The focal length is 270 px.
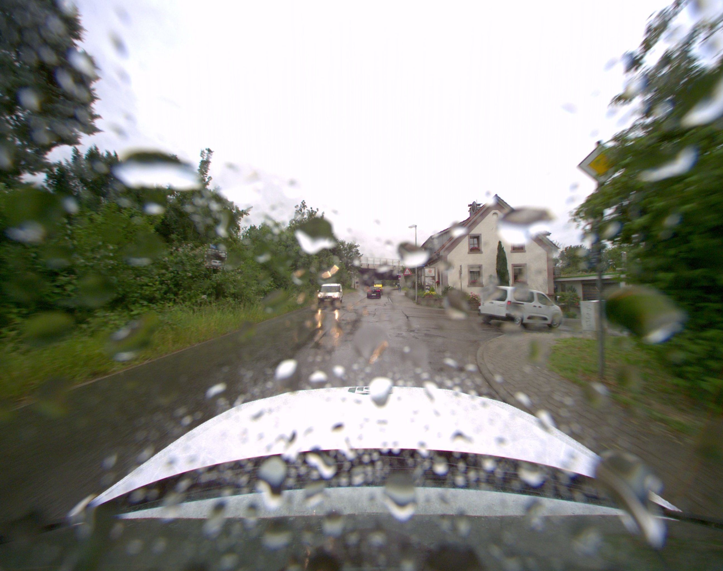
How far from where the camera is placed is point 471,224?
2307cm

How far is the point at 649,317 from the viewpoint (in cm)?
318

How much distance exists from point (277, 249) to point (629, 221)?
85.5 ft

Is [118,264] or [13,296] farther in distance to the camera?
[118,264]

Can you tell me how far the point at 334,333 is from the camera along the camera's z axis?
8572 mm

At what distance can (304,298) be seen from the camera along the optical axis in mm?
20227

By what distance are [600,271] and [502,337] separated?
5.05 metres

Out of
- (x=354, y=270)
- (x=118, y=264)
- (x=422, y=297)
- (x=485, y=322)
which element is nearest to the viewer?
(x=118, y=264)

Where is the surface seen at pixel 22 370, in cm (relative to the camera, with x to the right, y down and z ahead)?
(-509, 126, 400)

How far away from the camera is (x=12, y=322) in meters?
5.14

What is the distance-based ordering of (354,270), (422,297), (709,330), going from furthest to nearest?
(354,270)
(422,297)
(709,330)

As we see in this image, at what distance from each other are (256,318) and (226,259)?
9.39ft

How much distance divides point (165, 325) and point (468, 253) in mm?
21721

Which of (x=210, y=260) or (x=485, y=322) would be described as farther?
(x=485, y=322)

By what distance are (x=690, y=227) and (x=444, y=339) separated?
5815 millimetres

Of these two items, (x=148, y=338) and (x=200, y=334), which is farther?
(x=200, y=334)

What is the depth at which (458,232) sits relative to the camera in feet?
75.1

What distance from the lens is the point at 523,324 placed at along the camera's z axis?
1327cm

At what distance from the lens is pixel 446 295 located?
2197 cm

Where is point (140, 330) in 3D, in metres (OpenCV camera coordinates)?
(-5.27, 1.08, 6.31)

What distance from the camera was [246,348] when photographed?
11828 mm

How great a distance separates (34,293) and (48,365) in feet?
6.62

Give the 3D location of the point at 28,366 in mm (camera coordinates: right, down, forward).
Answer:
(-5089, 1229, 4076)
